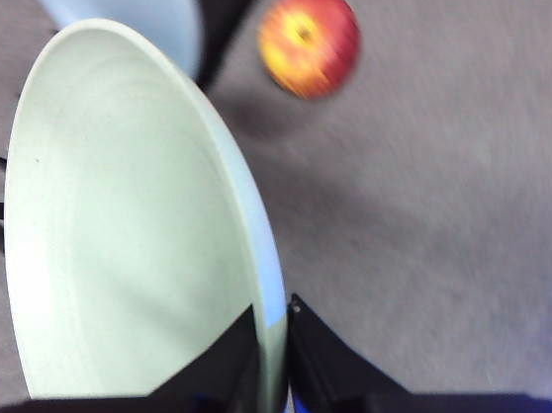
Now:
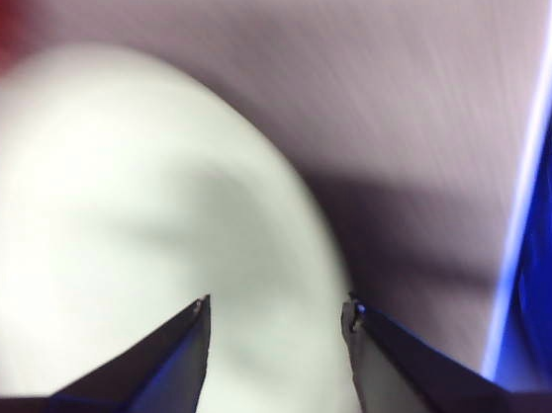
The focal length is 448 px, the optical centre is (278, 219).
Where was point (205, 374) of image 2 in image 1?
on the gripper
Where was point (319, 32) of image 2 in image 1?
[543, 121]
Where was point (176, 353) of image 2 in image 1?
on the gripper
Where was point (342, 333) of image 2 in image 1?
on the gripper
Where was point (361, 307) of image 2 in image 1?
on the gripper
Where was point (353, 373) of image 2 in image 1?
on the gripper
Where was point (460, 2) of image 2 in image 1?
out of view
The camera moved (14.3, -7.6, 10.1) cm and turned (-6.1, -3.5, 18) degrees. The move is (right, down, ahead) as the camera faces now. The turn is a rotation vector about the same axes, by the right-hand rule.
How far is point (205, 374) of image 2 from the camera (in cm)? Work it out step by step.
In image 1: it moves with the camera, so can't triangulate
Depth ≈ 9.0 cm
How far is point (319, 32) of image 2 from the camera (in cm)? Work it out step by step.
In image 1: (543, 121)
Lens distortion: small
With the camera's turn undone = (543, 121) rotated by (6.1, 3.5, -18) degrees = (538, -23)
Parallax in x = 538 − 319 = 219 px
Pixels from centre = 538 − 278 = 260 px
Depth = (focal length × move right − pixels from centre × move ahead) ÷ parallax = (448 × 14.3 − 260 × 10.1) ÷ 219 = (6406.4 − 2626) ÷ 219 = 3780.4 ÷ 219 = 17.3 cm
